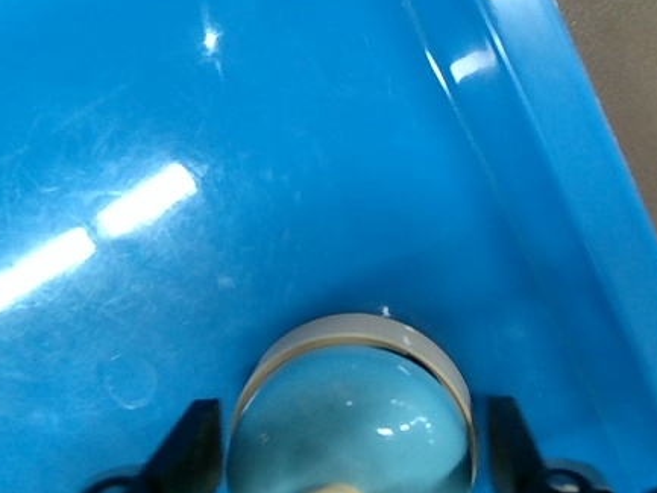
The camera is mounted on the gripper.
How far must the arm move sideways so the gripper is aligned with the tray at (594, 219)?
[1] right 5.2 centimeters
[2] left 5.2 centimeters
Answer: [1]
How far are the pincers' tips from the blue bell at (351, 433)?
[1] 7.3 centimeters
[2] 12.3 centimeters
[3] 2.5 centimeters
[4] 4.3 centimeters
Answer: [4]
